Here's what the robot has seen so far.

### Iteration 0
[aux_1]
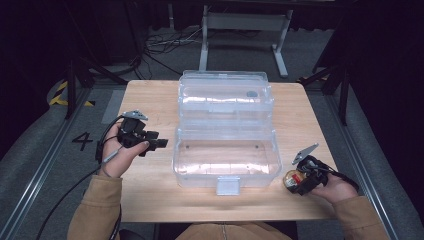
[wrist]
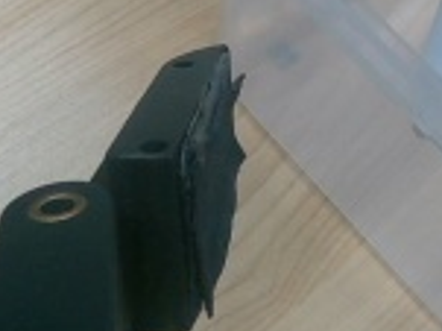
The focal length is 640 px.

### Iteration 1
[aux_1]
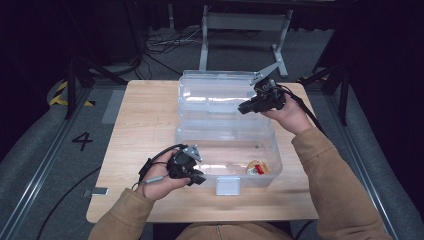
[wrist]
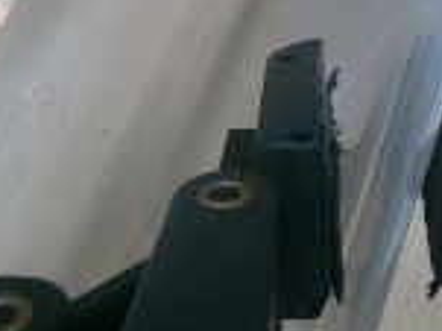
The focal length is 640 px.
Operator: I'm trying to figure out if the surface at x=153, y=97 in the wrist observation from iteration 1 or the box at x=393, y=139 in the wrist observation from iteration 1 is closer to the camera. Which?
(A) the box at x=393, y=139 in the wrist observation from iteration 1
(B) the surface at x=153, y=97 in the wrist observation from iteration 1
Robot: A
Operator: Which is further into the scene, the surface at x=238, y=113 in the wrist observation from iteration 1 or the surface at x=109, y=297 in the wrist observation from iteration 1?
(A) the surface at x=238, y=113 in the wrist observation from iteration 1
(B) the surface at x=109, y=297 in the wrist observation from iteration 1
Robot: A
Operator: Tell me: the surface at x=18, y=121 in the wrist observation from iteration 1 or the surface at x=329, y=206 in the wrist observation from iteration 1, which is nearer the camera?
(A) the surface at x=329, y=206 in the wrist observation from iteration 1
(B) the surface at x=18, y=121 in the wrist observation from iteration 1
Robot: A
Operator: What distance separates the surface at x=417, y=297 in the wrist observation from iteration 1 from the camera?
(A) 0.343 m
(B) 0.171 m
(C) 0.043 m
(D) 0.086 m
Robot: B
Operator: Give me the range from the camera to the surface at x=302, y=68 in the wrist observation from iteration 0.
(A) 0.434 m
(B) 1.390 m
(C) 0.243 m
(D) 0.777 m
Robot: C
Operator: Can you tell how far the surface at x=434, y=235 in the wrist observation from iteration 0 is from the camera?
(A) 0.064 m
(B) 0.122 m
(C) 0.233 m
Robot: C
